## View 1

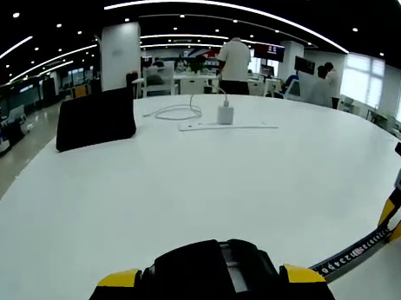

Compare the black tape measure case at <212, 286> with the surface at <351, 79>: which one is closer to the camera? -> the black tape measure case at <212, 286>
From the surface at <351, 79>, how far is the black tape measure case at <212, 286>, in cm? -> 640 cm
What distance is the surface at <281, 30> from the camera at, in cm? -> 451 cm
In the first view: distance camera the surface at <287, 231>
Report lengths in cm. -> 18 cm
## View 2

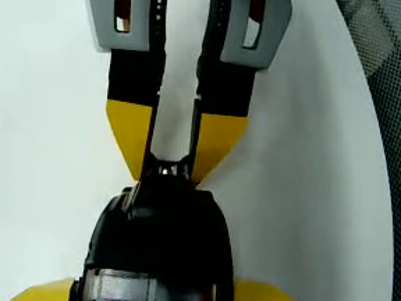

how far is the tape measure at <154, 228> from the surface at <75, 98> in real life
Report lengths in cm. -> 12 cm
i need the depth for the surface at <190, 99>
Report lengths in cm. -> 18 cm
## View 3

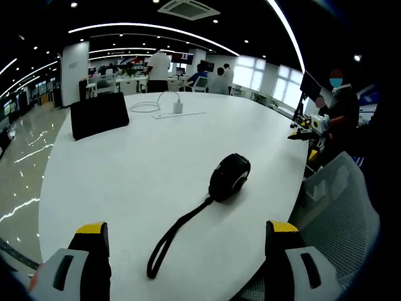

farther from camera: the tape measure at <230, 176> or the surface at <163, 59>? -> the surface at <163, 59>
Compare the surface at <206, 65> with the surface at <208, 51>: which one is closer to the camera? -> the surface at <206, 65>
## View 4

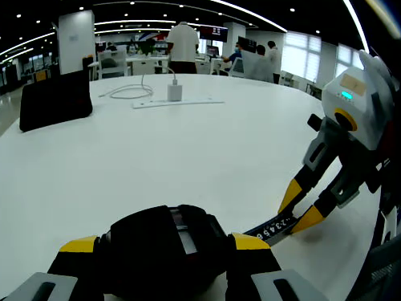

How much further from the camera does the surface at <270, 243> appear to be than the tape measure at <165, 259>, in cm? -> 9 cm
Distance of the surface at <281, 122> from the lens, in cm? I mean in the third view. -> 102 cm
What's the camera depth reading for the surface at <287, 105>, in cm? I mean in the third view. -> 384 cm
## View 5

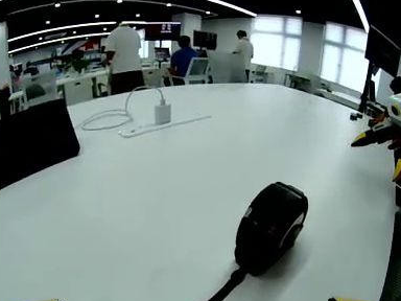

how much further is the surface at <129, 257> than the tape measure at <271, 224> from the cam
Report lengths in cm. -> 4 cm
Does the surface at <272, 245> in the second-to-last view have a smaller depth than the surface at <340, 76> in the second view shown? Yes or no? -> yes
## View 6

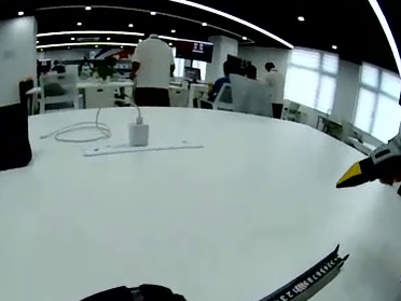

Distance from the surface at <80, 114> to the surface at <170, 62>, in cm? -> 264 cm
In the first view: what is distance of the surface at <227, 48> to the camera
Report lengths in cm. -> 284 cm
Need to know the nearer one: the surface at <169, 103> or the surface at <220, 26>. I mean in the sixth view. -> the surface at <169, 103>
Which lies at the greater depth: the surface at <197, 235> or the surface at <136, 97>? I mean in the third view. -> the surface at <136, 97>
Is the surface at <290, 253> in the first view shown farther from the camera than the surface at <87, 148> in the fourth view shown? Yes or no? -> no
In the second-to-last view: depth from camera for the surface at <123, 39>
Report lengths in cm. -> 278 cm
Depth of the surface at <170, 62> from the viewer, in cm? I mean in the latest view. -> 319 cm
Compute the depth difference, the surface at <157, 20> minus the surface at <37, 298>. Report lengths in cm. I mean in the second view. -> 3 cm
